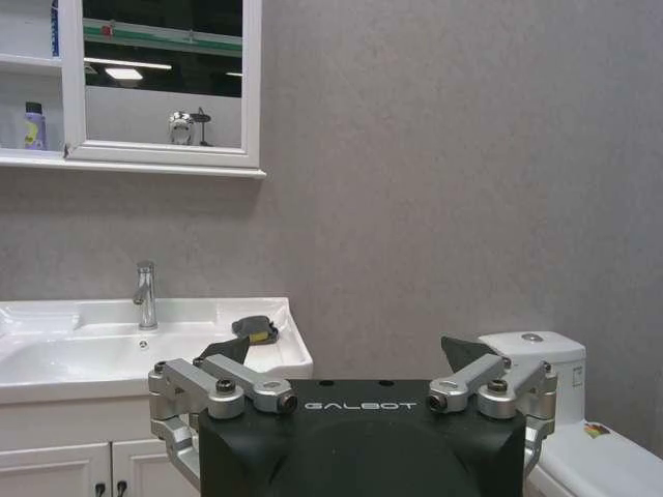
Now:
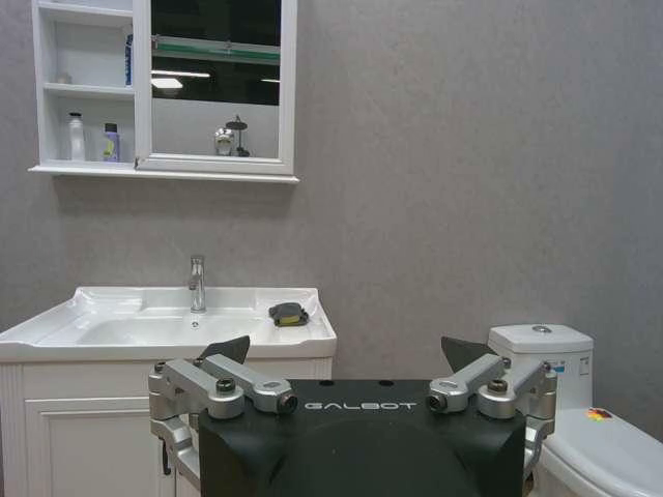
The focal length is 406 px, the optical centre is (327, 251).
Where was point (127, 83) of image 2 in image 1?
[55, 54]
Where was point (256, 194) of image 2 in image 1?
[216, 190]
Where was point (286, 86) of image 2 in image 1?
[250, 65]
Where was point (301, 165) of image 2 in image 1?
[268, 157]
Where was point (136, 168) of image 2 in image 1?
[66, 157]
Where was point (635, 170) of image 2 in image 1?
[625, 167]
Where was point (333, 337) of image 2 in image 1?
[308, 361]
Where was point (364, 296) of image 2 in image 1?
[340, 306]
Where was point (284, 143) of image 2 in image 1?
[248, 131]
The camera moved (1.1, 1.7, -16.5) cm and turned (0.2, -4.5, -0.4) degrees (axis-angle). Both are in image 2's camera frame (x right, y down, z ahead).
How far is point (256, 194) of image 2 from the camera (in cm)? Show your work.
Match in image 1: (216, 190)
Lens distortion: small
With the camera's turn undone = (216, 190) rotated by (-0.2, 4.5, 0.4) degrees = (250, 192)
Disparity in x = 250 - 256 = -6 px, too small to triangulate
Depth ≈ 132.4 cm
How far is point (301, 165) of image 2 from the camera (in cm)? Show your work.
Match in image 1: (268, 157)
Lens distortion: small
With the camera's turn undone = (268, 157) rotated by (-0.2, 4.5, 0.4) degrees = (301, 159)
Disparity in y = 159 - 165 = -6 px, too small to triangulate
Depth ≈ 133.0 cm
